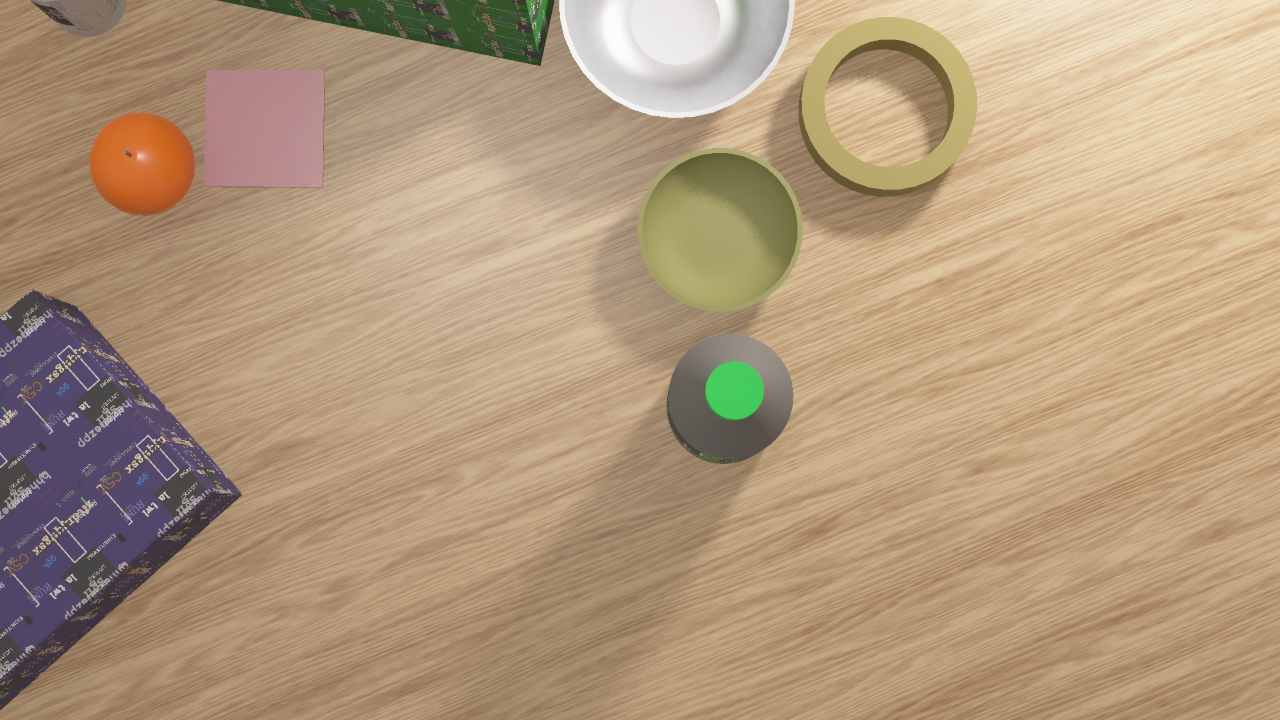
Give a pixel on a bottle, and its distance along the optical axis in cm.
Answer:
[729,398], 98.0 cm

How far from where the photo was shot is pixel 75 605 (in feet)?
3.36

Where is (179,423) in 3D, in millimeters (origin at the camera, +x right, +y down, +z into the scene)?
(-270, 37, 1113)

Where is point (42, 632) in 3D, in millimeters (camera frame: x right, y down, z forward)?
(-322, 147, 1022)

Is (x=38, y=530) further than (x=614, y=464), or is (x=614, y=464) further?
(x=614, y=464)

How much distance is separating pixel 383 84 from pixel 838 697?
451mm

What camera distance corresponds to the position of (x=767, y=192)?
1.12 meters

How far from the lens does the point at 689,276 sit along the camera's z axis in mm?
1118

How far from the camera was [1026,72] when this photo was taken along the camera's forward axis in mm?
1134

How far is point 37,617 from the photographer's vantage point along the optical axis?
102.3 centimetres

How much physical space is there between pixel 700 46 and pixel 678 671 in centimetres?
37.0

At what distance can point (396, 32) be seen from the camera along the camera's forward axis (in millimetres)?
1124

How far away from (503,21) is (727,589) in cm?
35.0

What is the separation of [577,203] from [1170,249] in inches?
13.90

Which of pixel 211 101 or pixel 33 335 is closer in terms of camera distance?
pixel 33 335

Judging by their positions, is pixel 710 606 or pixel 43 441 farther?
pixel 710 606

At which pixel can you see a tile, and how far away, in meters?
(264, 128), 1.130 meters

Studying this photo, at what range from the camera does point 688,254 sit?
44.13 inches

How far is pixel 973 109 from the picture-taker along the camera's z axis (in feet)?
3.63
